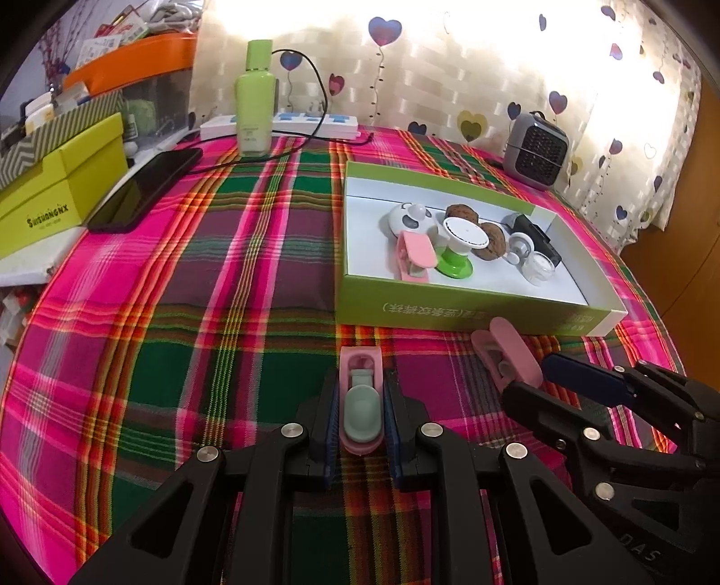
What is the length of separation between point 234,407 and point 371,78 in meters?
0.56

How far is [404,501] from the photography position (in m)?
0.09

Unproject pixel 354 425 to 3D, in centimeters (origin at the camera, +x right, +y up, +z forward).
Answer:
(-0.2, -4.4, 9.6)

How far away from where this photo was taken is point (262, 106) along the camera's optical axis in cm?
24.3

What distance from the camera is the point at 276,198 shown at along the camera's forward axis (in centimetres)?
22.1

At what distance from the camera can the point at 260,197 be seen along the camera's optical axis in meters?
0.22

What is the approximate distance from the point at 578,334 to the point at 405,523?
0.606 ft

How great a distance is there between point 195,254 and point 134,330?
0.07m

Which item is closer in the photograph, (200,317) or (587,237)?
(200,317)

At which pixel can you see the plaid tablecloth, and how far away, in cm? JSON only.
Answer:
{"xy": [203, 315], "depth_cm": 13.8}

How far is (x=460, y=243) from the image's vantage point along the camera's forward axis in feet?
0.55

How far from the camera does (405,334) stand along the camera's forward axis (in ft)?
0.49

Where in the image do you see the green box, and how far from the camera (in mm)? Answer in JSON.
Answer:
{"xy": [472, 310], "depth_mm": 138}

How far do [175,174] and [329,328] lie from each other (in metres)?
0.24

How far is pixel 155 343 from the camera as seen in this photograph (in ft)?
0.40

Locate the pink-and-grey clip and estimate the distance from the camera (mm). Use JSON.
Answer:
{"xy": [360, 396], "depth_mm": 102}

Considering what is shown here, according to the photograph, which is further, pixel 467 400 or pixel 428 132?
pixel 428 132

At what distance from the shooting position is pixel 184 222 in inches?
7.40

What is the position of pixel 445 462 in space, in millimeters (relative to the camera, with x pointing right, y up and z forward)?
(23, -42, 63)

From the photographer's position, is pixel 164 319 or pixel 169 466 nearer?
pixel 169 466
